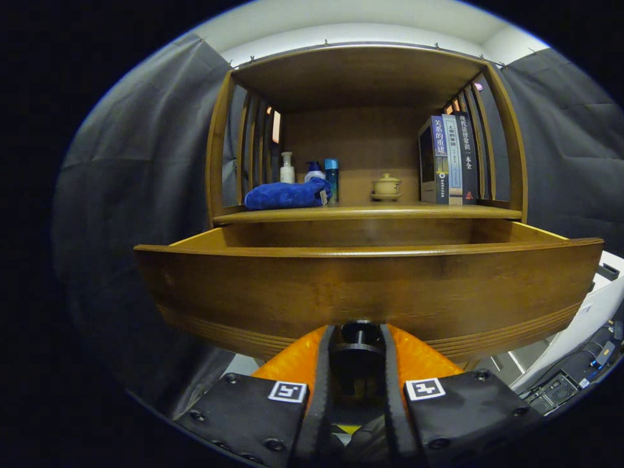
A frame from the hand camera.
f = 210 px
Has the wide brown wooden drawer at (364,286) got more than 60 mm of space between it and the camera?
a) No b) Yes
b
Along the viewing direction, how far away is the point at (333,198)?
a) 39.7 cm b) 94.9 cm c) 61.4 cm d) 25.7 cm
c
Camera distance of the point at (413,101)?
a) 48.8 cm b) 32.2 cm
a
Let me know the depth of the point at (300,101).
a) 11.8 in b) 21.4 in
b
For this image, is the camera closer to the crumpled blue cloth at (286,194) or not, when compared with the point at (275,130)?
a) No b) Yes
b
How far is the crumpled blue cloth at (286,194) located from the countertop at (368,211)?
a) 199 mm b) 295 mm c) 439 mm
a
